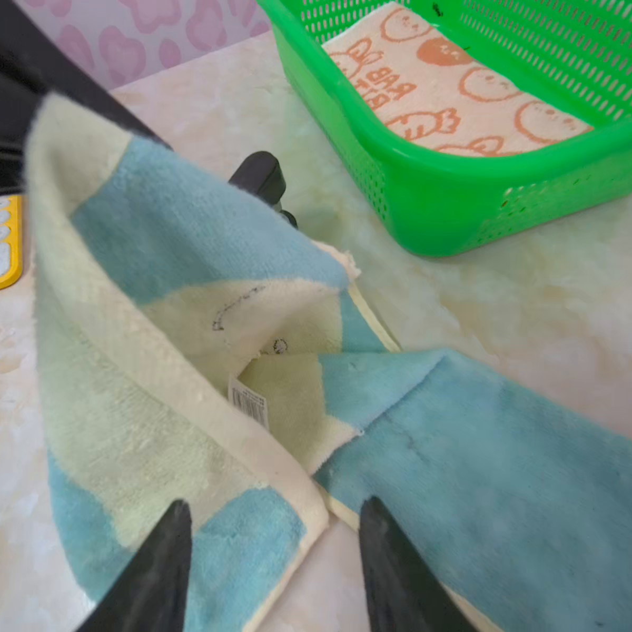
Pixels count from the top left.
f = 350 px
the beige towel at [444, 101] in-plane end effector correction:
Right: 14.3 cm; up: 10.4 cm.
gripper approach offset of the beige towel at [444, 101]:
26.3 cm.
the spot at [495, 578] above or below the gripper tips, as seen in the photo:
Below.
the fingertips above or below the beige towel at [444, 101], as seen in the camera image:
Below.
